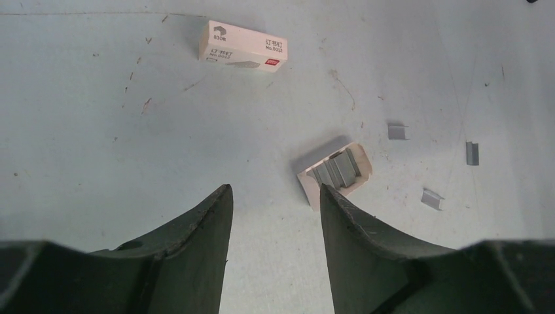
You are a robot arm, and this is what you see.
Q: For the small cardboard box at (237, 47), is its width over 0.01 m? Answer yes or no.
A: yes
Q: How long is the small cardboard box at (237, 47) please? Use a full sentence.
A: The true length of the small cardboard box at (237, 47), not its pixel size, is 0.057 m.
